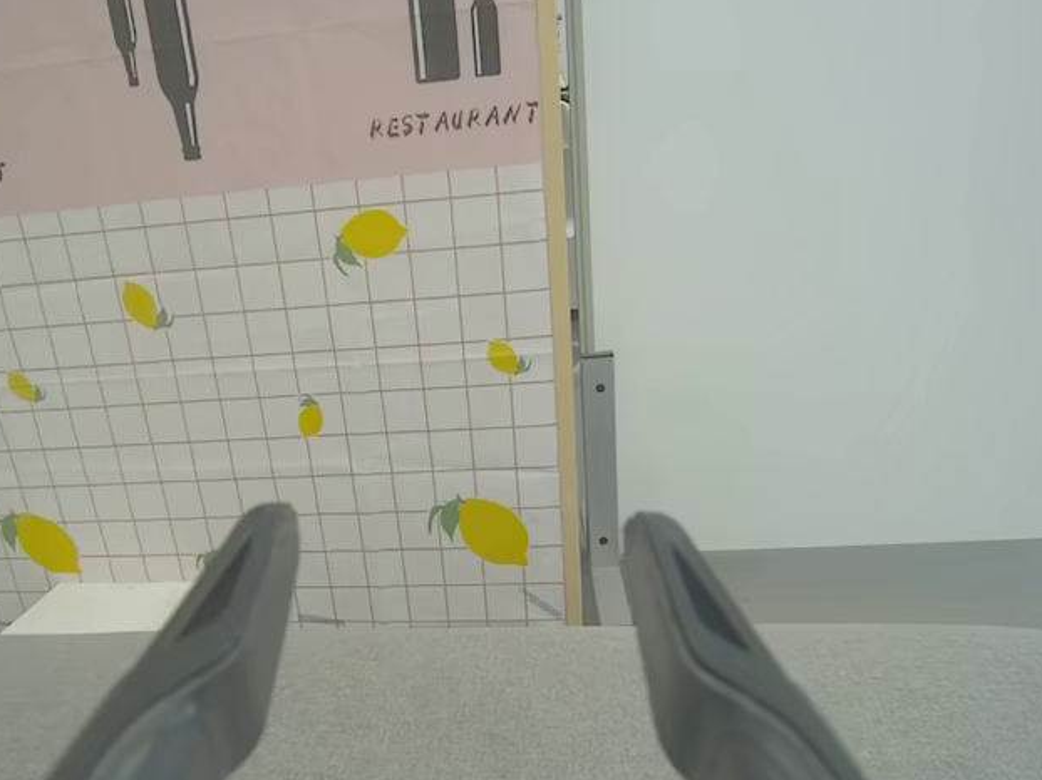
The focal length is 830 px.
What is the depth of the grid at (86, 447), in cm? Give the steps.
True size ≈ 46.9 cm
Edges: (66, 211), (98, 578)
Size in pixels = √((98 - 66)² + (578 - 211)²) = 368 px
Depth = focal length × true size / size in pixels = 830 × 46.9 / 368 = 105.8 cm
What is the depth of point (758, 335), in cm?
103.2
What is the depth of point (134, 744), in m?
0.08
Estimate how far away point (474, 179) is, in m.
0.87
